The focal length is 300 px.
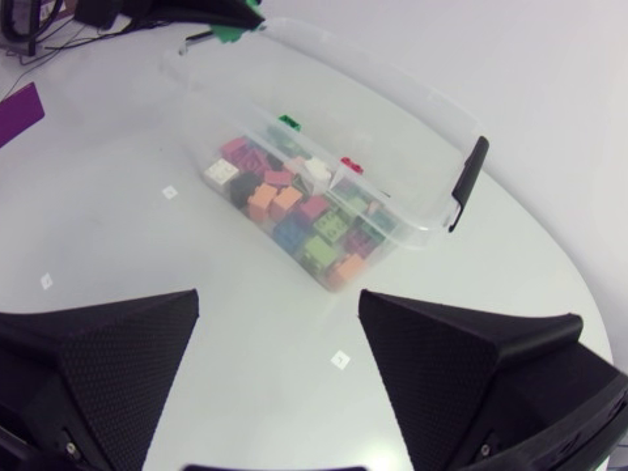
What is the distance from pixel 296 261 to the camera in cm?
33.0

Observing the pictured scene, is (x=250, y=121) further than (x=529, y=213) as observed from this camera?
No

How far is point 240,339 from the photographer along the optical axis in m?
0.273

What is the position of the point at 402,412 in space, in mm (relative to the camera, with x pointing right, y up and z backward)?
(28, -54, -77)

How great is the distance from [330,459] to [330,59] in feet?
1.399

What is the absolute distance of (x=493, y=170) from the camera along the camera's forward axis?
1.679ft

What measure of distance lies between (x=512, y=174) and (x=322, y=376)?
51.0 centimetres

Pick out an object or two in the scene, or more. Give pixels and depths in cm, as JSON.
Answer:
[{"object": "black handle", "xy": [469, 183], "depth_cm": 18.3}, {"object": "whole container", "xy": [386, 90], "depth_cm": 28.9}]

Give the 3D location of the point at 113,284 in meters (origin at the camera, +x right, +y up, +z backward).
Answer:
(-0.215, -0.057, -0.266)

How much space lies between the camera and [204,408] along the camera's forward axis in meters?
0.230

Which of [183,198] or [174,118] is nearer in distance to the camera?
[183,198]

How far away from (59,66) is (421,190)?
2.914 feet

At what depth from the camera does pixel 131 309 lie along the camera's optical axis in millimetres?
63

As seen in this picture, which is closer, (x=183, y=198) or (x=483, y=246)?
(x=183, y=198)

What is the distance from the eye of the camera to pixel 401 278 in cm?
34.8

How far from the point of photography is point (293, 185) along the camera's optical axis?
0.224 metres

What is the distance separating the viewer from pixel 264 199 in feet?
0.907

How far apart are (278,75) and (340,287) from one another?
27.8cm
